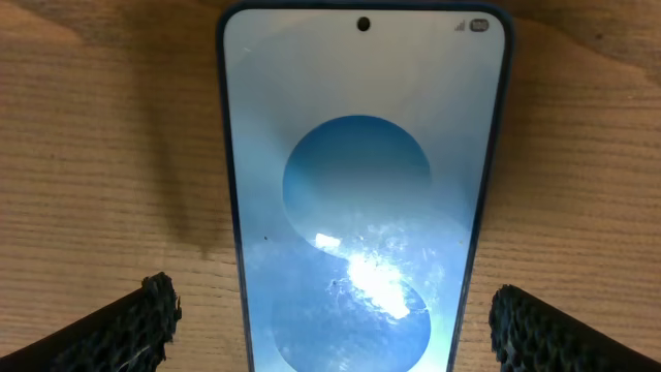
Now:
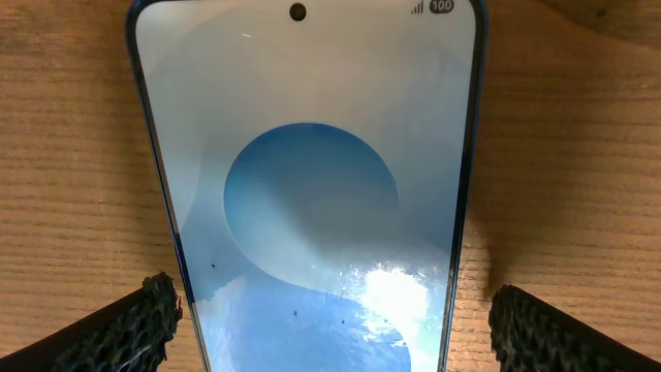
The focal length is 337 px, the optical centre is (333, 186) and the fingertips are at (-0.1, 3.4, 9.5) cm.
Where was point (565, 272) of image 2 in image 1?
[561, 251]
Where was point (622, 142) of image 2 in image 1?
[611, 142]
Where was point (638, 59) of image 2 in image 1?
[626, 75]
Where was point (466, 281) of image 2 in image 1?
[479, 258]
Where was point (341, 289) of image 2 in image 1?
[376, 260]
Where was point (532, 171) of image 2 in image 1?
[538, 164]
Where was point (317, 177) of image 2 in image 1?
[365, 162]
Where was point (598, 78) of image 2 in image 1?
[594, 89]
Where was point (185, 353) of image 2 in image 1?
[223, 323]
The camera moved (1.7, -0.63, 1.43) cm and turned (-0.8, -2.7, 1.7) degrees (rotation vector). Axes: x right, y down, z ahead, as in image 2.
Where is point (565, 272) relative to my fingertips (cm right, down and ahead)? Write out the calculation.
Match in image 1: (561, 251)
Lens distortion: small
Corrected for the turn = (561, 251) rotated by (0.8, 2.7, -1.7) degrees = (586, 241)
Shift in y = 241 − 272 = -31 px
Pixels from centre = 241 − 186 = 55 px
Depth = (focal length × move down − pixels from centre × move ahead) / shift = (337 × (-0.63) − 55 × 1.43) / (-31) = (-212.31 − 78.65) / (-31) = -290.96 / (-31) = 9.4 cm
Right of the camera = (x − centre x) × depth / focal length = (565 − 333) × 9.4 / 337 = 6.5 cm
Down from the camera = (y − centre y) × depth / focal length = (272 − 186) × 9.4 / 337 = 2.4 cm
Offset = (right, down, depth) − fingertips = (6.5, 2.4, 9.4) − (-0.1, 3.4, 9.5) = (6.6, -1.0, -0.1) cm
Would the fingertips close on that exact spot? no
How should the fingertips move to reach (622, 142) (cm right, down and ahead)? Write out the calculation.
Match in image 1: (611, 142)
Lens distortion: small
Corrected for the turn = (611, 142) rotated by (0.8, 2.7, -1.7) degrees = (638, 126)
Shift in x = 638 − 622 = 16 px
Pixels from centre = 638 − 333 = 305 px
Depth = (focal length × move right − pixels from centre × move ahead) / shift = (337 × 1.7 − 305 × 1.43) / 16 = (572.9 − 436.15) / 16 = 136.75 / 16 = 8.5 cm
Right of the camera ≈ 7.4 cm
Down from the camera ≈ -1.1 cm
Offset = (right, down, depth) − fingertips = (7.4, -1.1, 8.5) − (-0.1, 3.4, 9.5) = (7.5, -4.5, -1.0) cm
Would the fingertips close on that exact spot? no
